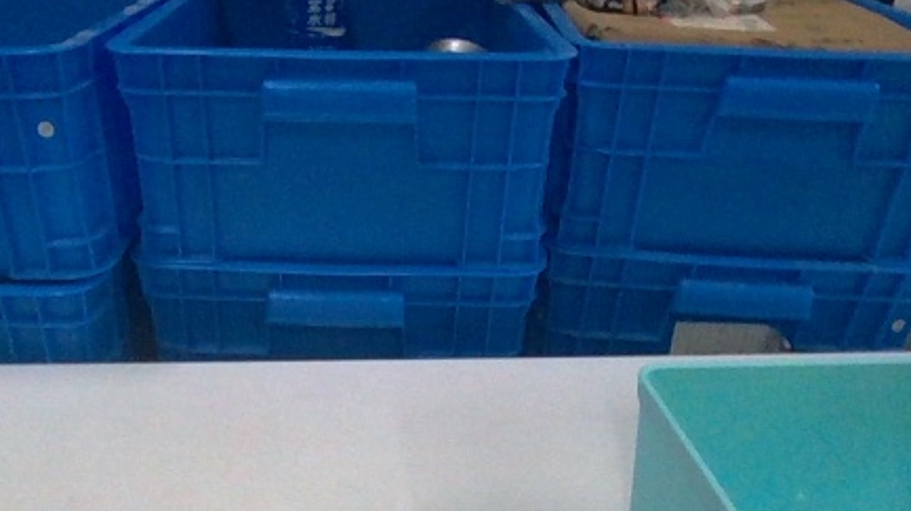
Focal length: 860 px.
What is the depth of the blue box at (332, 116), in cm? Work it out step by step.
Physical size ≈ 28.9 cm
Edge pixels: (130, 115), (551, 119)
Size in the image = √((551 − 130)² + (119 − 115)²) = 421 px
Distance from the camera = focal length × physical size ÷ size in the image = 860 × 28.9 ÷ 421 = 59.0 cm
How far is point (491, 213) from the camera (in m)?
0.619
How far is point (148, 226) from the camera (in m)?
0.626
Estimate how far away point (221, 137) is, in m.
0.589
